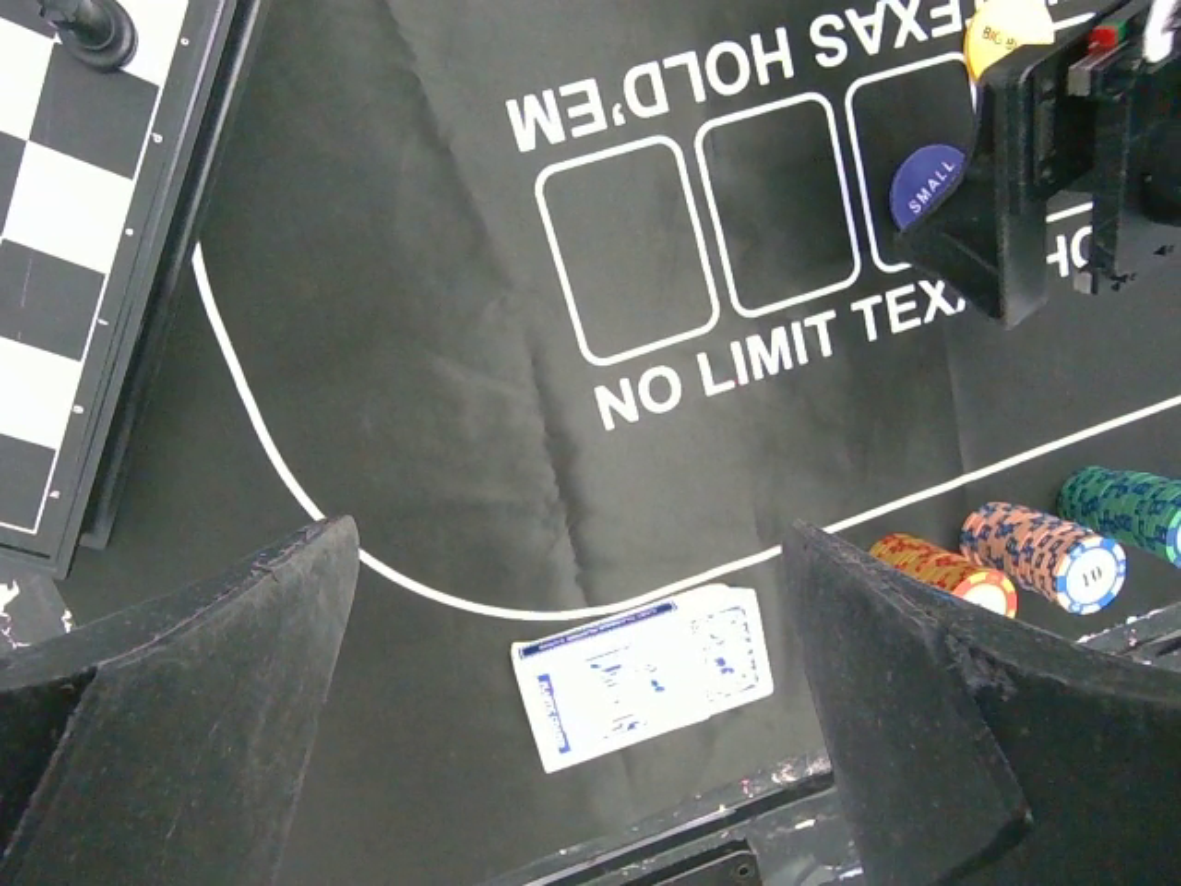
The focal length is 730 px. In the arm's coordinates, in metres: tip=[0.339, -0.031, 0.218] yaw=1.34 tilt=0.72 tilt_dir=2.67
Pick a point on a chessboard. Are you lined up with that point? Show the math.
Chessboard: pixel (104, 152)
Going straight down, the gripper lands at: (484, 410)
Gap right in the picture ≈ -0.139 m
Gap up in the picture ≈ 0.104 m
Picture right, in the arm's axes = (cos(yaw), sin(yaw)) = (cos(1.34), sin(1.34)) = (0.229, 0.973)
Picture up, in the arm's axes = (-sin(yaw), cos(yaw)) = (-0.973, 0.229)
Move = gap right × picture right + gap up × picture up = -0.139 × (0.229, 0.973) + 0.104 × (-0.973, 0.229) = (-0.133, -0.111) m
New position = tip + move = (0.339, -0.031) + (-0.133, -0.111) = (0.206, -0.142) m
Length of the move = √((-0.133)² + (-0.111)²) = 0.173 m
Lined up (within 0.02 m)? 0.173 ≥ 0.02, so no
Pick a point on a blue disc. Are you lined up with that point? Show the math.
Blue disc: pixel (932, 167)
Going straight down, the gripper lands at: (484, 410)
Gap right in the picture ≈ 0.224 m
Gap up in the picture ≈ 0.119 m
Picture right, in the arm's axes = (cos(yaw), sin(yaw)) = (cos(1.34), sin(1.34)) = (0.229, 0.973)
Picture up, in the arm's axes = (-sin(yaw), cos(yaw)) = (-0.973, 0.229)
Move = gap right × picture right + gap up × picture up = 0.224 × (0.229, 0.973) + 0.119 × (-0.973, 0.229) = (-0.064, 0.245) m
New position = tip + move = (0.339, -0.031) + (-0.064, 0.245) = (0.275, 0.214) m
Length of the move = √((-0.064)² + 0.245²) = 0.253 m
Lined up (within 0.02 m)? 0.253 ≥ 0.02, so no
